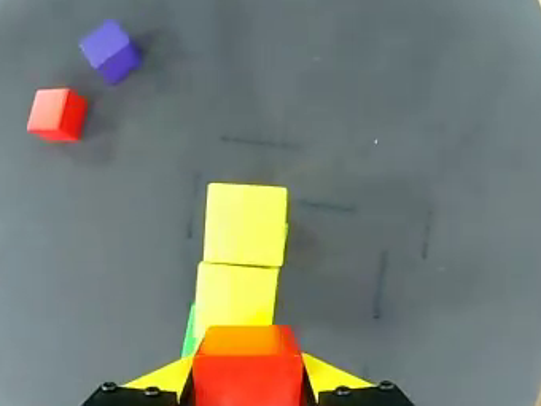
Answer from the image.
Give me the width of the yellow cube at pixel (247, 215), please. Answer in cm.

Approx. 3.0 centimetres.

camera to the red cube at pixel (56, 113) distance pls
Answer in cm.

Approx. 18.3 centimetres.

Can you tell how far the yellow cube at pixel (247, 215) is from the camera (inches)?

Approx. 5.0 inches.

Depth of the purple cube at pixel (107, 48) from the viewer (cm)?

Approx. 18.4 centimetres.

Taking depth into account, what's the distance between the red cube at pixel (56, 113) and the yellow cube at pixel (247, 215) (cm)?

Approx. 15.9 centimetres.

